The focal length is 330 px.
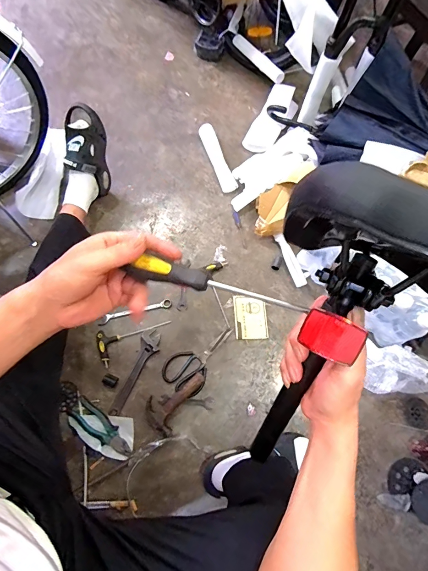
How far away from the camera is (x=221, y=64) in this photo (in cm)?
129.5

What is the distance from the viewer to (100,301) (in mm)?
373

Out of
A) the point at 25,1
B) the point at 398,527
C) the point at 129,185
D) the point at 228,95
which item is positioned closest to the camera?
the point at 398,527

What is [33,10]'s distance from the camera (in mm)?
1369

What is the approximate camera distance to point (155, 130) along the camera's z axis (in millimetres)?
1198

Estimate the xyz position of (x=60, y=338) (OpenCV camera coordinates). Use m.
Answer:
(-0.342, 0.119, 0.742)

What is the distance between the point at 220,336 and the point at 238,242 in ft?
0.995

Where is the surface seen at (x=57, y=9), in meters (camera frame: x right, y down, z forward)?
(-0.652, -1.148, 1.388)

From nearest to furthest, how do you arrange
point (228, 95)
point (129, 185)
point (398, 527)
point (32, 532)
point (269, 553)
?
1. point (269, 553)
2. point (32, 532)
3. point (398, 527)
4. point (129, 185)
5. point (228, 95)

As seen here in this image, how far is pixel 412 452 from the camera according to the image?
861 millimetres

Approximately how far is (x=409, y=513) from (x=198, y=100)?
1429 mm

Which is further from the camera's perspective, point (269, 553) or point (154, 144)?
point (154, 144)

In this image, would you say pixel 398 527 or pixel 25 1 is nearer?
pixel 398 527

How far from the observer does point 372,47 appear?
928mm

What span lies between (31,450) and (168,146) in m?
1.009

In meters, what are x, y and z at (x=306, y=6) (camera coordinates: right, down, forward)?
(0.255, -0.765, 0.915)

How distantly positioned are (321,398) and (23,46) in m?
0.933

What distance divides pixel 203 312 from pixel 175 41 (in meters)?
1.121

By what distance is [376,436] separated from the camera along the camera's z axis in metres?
0.891

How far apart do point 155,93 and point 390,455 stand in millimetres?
1386

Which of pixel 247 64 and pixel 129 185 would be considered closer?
pixel 129 185

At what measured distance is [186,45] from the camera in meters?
1.330

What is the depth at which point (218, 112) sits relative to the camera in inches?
48.01
